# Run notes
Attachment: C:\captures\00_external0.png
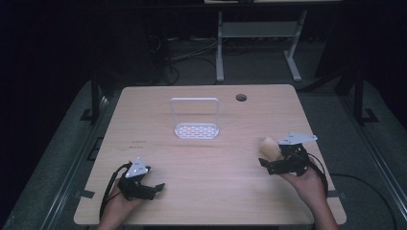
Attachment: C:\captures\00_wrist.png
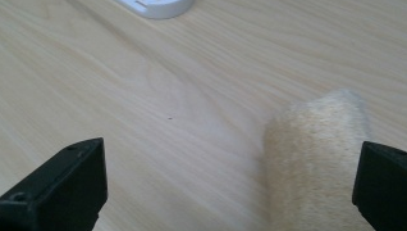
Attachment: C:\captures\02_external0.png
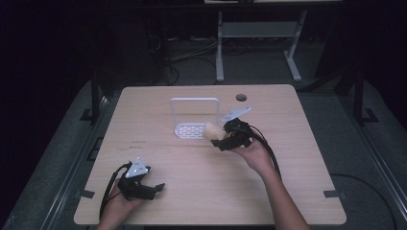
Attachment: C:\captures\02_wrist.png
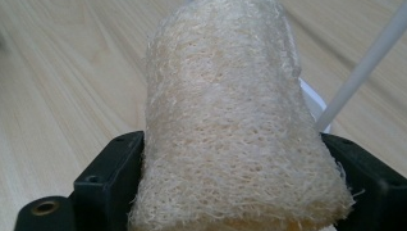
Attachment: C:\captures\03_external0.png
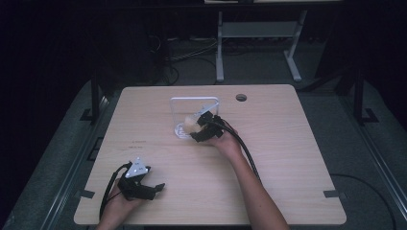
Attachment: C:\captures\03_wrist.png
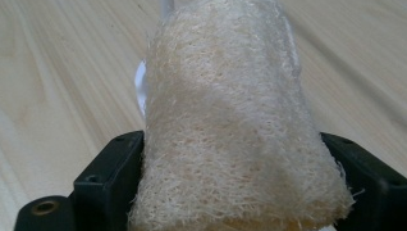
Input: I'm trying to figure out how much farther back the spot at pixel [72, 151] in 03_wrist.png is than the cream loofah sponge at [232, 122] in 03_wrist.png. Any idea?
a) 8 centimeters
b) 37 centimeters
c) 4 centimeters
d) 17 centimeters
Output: a
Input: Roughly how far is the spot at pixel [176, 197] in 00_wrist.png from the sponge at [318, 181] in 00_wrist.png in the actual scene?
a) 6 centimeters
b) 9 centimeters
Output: b
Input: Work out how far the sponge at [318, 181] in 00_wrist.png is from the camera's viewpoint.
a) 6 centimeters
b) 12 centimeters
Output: b
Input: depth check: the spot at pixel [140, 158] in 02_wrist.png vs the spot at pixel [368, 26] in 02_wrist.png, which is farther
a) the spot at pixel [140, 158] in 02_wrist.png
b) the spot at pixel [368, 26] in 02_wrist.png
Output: b
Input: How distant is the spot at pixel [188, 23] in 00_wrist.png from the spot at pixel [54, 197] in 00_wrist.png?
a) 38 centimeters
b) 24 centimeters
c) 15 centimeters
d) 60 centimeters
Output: b
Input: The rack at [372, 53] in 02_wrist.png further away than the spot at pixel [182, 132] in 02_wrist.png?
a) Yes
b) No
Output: a
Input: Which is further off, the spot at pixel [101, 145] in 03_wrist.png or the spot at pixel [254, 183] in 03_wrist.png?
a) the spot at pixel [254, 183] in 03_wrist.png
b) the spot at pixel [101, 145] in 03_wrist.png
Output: b
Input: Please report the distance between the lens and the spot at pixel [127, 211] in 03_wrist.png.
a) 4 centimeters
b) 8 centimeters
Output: b
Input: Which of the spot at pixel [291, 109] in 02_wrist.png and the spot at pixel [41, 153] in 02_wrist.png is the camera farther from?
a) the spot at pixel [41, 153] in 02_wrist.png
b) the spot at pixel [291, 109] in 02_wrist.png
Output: a
